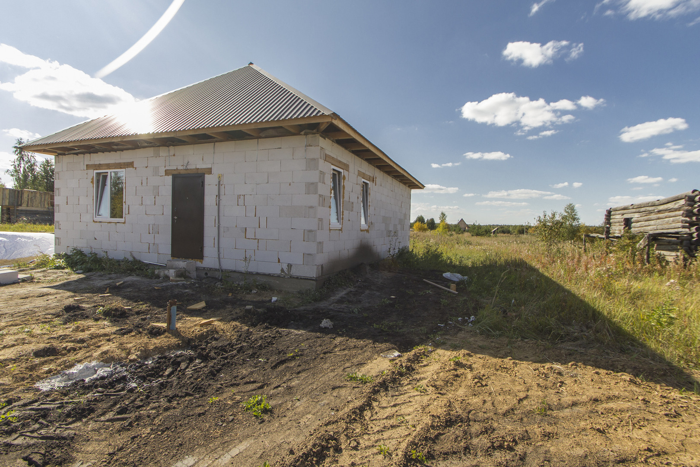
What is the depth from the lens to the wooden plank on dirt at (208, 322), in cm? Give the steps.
Edge pixels: (198, 324), (221, 318)
Real size across the view: about 36.4 cm
Apparent size = sqrt((221 - 198)^2 + (324 - 318)^2) = 24 px
Focal length: about 310 px
Distance from the camera = focal length * real size / apparent size = 310 * 36.4 / 24 = 470.2 cm
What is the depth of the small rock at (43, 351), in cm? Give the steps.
Edge pixels: (32, 353), (58, 350)
Real size across the view: about 29.8 cm
Apparent size = sqrt((58 - 32)^2 + (353 - 350)^2) = 26 px
Distance from the camera = focal length * real size / apparent size = 310 * 29.8 / 26 = 355.3 cm
